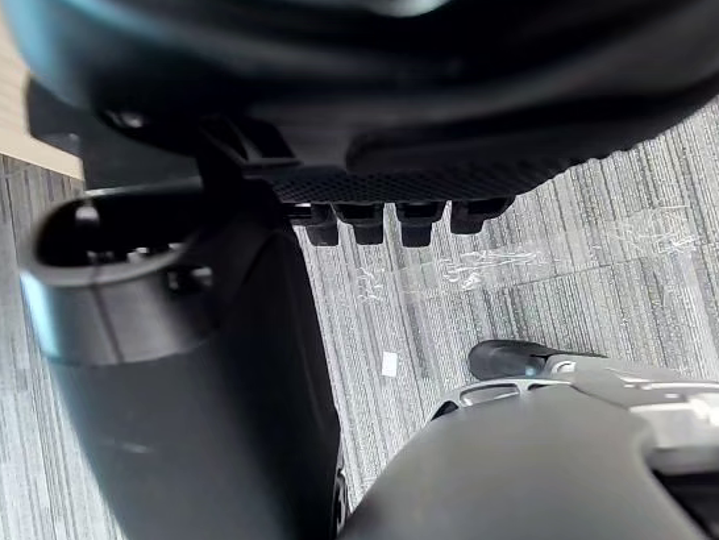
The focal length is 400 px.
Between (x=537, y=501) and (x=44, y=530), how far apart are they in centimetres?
122.9

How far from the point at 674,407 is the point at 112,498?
133 millimetres

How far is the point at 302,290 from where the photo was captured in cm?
6.4

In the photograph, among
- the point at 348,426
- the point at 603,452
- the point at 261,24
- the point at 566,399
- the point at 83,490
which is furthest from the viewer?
the point at 83,490

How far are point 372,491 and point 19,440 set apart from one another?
3.950ft

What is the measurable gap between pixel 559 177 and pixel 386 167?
24.62 inches

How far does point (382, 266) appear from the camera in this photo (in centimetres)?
67.7

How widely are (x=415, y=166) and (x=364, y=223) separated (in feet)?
0.205

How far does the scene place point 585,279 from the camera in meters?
0.575

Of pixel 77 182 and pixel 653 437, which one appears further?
pixel 77 182

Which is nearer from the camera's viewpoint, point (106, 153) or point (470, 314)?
point (106, 153)

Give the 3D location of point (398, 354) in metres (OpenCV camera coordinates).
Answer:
(0.066, 0.143, 0.657)

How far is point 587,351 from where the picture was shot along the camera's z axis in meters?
0.566

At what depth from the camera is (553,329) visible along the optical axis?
0.583 meters

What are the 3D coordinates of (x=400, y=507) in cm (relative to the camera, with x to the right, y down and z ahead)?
(0.8, 4.4, 7.1)

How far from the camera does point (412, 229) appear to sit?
0.133 m

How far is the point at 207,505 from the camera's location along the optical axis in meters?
0.053

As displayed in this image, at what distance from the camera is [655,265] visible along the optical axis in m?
0.549

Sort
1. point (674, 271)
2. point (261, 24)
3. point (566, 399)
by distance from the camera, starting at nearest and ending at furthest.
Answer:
point (261, 24) → point (566, 399) → point (674, 271)

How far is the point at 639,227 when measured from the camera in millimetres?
560

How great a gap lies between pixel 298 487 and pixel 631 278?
639mm

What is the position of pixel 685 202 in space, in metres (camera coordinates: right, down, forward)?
(0.460, -0.096, 0.545)

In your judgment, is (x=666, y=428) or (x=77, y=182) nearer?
(x=666, y=428)
